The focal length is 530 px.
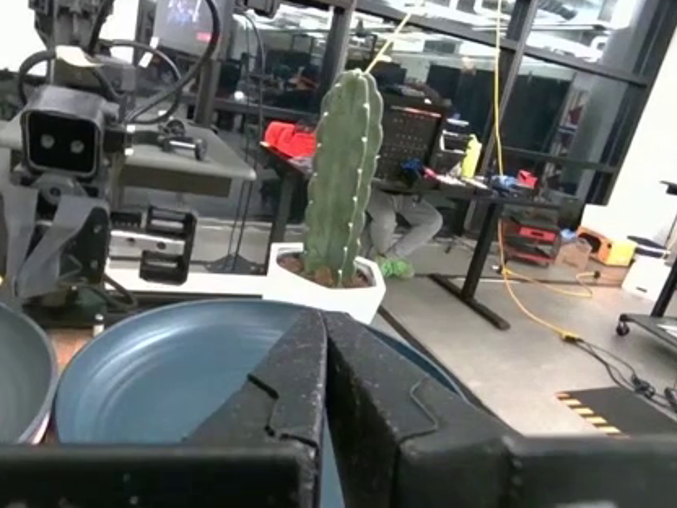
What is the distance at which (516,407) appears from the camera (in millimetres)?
2347

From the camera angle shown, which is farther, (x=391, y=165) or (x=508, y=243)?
(x=508, y=243)

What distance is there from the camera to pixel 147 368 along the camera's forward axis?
0.277 metres

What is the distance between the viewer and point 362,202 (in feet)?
1.853

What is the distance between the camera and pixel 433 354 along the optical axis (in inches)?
103.73

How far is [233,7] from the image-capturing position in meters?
0.892

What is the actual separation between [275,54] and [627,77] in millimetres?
3254

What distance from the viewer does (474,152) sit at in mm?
3024

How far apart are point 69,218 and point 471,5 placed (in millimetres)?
4151

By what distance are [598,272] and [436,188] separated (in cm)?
273.4

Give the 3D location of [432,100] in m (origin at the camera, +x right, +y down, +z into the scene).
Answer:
(0.418, -0.702, 2.445)

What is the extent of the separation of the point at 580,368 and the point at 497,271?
1.335 m

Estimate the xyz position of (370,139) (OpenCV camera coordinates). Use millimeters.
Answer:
(30, -116, 534)

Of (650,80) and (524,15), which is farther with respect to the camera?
(650,80)

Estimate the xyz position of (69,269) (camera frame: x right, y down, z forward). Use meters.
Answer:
(-0.166, 0.010, 0.308)

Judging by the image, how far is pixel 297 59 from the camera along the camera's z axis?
3.480 m

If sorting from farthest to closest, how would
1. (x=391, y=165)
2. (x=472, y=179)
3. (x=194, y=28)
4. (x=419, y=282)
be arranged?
(x=419, y=282) > (x=472, y=179) > (x=391, y=165) > (x=194, y=28)

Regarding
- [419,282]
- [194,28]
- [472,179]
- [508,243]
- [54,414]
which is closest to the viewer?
[54,414]

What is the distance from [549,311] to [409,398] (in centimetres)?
379.9

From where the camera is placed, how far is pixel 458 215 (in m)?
4.332

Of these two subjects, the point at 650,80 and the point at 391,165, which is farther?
the point at 650,80

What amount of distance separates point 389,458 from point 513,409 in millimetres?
2453

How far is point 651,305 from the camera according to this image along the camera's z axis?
418.6 centimetres
